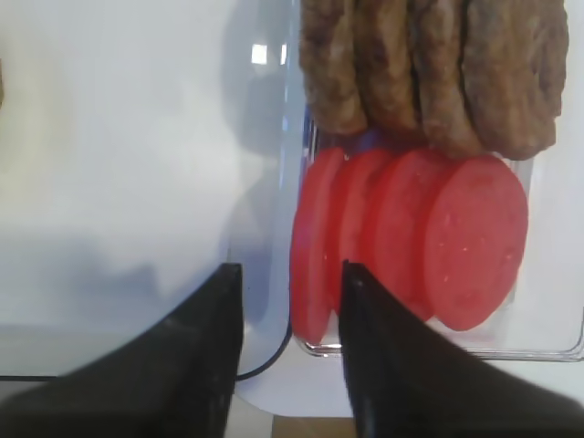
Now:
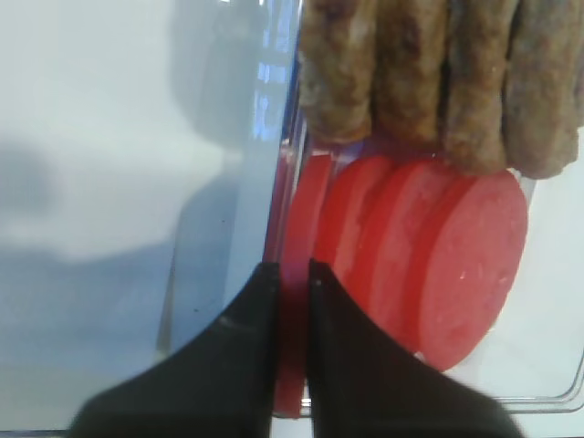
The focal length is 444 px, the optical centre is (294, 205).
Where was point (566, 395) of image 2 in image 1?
[574, 349]
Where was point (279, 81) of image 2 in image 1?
[301, 104]
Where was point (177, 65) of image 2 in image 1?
[225, 99]
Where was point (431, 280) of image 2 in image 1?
[432, 244]
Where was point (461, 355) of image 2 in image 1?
[476, 320]
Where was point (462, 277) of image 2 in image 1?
[465, 248]
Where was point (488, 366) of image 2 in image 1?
[515, 343]
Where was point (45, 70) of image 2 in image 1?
[134, 111]
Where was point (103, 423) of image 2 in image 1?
on the gripper
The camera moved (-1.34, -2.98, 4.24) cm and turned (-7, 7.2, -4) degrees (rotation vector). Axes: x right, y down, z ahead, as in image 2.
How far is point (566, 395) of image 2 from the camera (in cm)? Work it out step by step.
Same point in image 1: (574, 349)
Lens distortion: small
Corrected for the turn = (574, 349) rotated by (7, -7.2, 4) degrees = (486, 299)
Shift in y = 299 - 395 = -96 px
Pixels from centre = 299 - 205 = 94 px
Depth = (focal length · move down - pixels from centre · move ahead) / shift = (444 · (-2.98) - 94 · 4.24) / (-96) = (-1323.12 - 398.56) / (-96) = -1721.68 / (-96) = 17.9 cm
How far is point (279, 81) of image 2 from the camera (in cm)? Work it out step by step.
Same point in image 1: (301, 104)
Lens distortion: small
Corrected for the turn = (301, 104) rotated by (7, -7.2, 4) degrees = (254, 43)
Shift in y = 43 - 81 = -38 px
Pixels from centre = 43 - 205 = -162 px
Depth = (focal length · move down - pixels from centre · move ahead) / shift = (444 · (-2.98) - (-162) · 4.24) / (-38) = (-1323.12 - (-686.88)) / (-38) = -636.24 / (-38) = 16.7 cm
